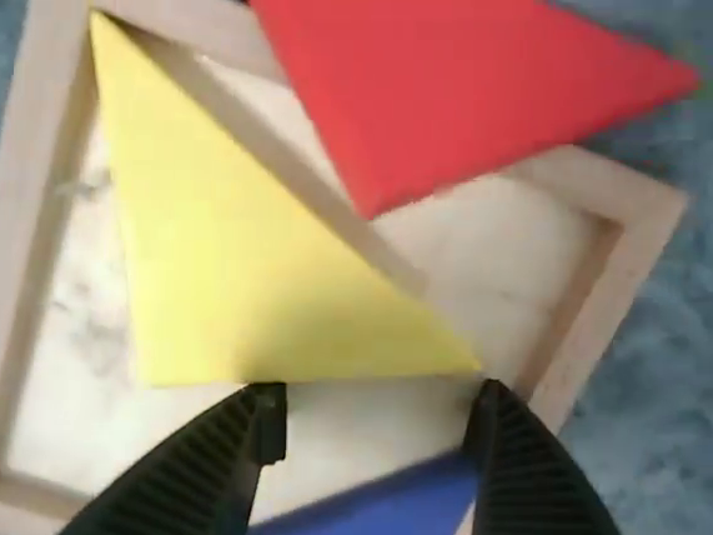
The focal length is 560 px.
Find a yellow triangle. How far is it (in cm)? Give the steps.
Position in the image: (227, 263)
Endpoints: (136, 356), (287, 191)
Apparent size = sqrt((287 - 136)**2 + (356 - 191)**2) = 224 px
Physical size ~ 4.8 cm
Depth = focal length * physical size / apparent size = 560 * 4.8 / 224 = 12.0 cm
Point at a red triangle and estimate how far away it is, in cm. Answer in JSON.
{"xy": [451, 88], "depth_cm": 10.0}
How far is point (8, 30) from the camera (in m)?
0.11
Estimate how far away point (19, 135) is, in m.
0.11
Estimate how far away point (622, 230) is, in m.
0.11
